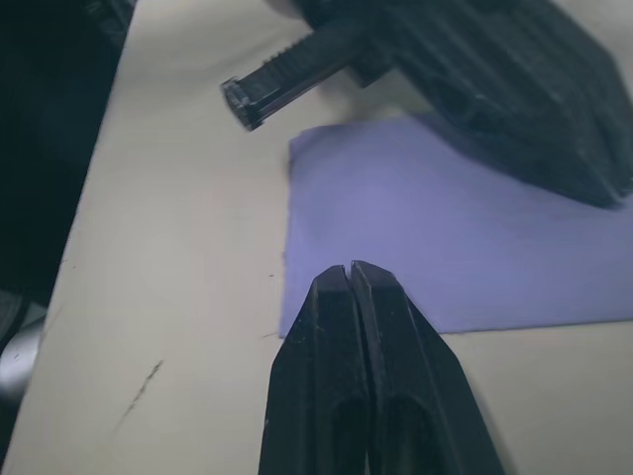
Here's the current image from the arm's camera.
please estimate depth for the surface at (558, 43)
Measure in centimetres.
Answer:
around 8.5 cm
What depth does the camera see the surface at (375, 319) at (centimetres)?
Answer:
around 7.0 cm
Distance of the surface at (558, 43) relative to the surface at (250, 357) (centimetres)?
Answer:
around 10.6 cm
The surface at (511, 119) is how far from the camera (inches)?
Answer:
around 3.4 in
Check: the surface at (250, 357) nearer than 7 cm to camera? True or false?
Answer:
false
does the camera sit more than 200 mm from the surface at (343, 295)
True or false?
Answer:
false
